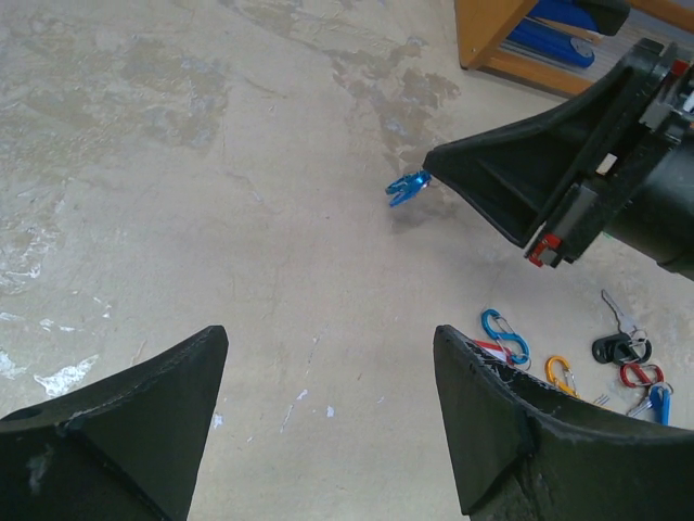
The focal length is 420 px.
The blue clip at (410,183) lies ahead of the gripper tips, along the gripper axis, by 17.5cm.
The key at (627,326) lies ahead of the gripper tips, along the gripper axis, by 13.7cm.
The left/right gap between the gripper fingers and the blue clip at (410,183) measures 5.3cm to the right.
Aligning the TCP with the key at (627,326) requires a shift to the right.
